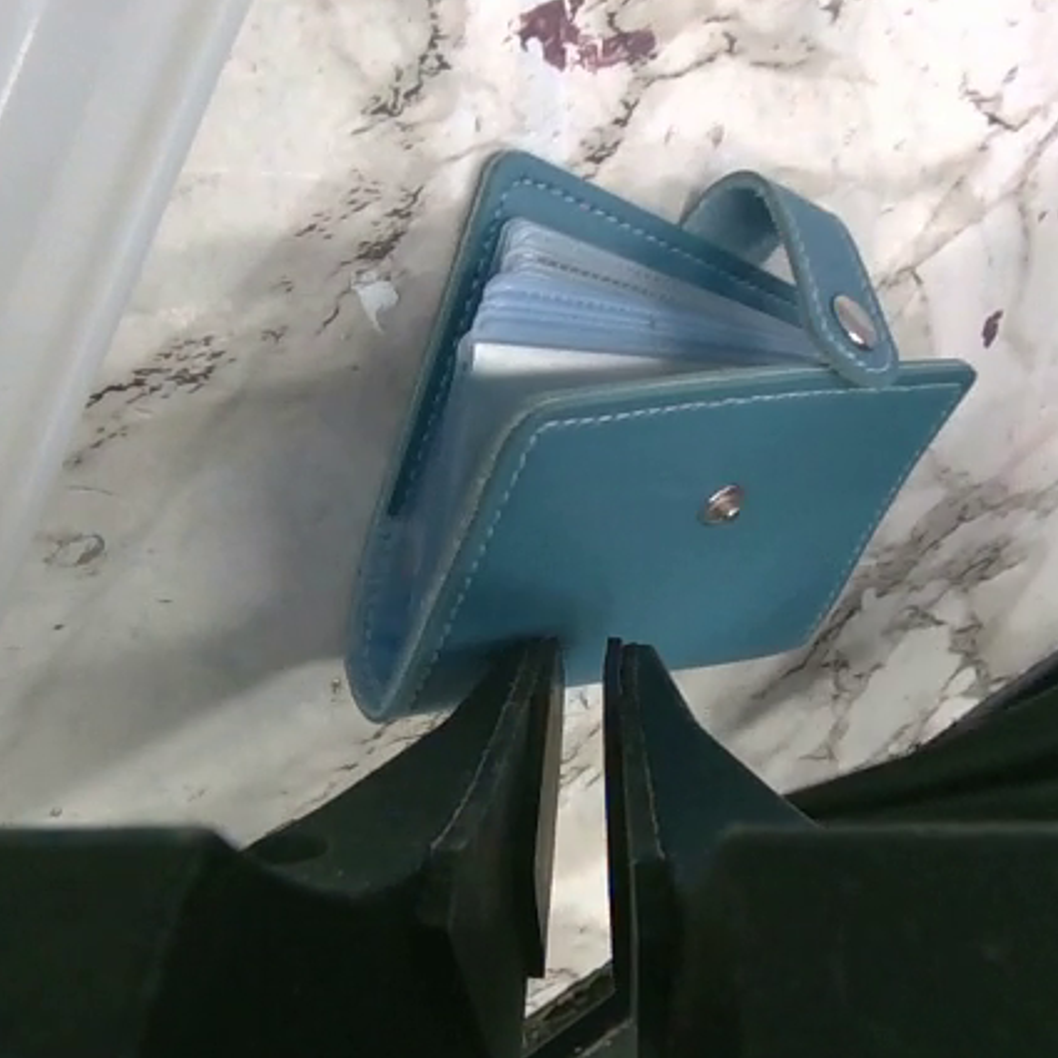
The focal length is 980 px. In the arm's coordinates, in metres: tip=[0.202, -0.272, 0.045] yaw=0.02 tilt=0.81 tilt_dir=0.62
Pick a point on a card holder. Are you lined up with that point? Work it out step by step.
Card holder: at (660, 441)
Spot straight below the gripper: (557, 648)
Offset right in the image ≈ 0.011 m
Offset up in the image ≈ 0.035 m
Image right, in the arm's axes = (cos(yaw), sin(yaw)) = (cos(0.02), sin(0.02)) = (1.000, 0.020)
Image up, in the arm's axes = (-sin(yaw), cos(yaw)) = (-0.020, 1.000)
Move = offset right × image right + offset up × image up = 0.011 × (1.000, 0.020) + 0.035 × (-0.020, 1.000) = (0.010, 0.035) m
Target = tip + move = (0.202, -0.272) + (0.010, 0.035) = (0.212, -0.237) m
Distance to move = √(0.010² + 0.035²) = 0.036 m
Lined up (within 0.02 m)? 0.036 ≥ 0.02, so no
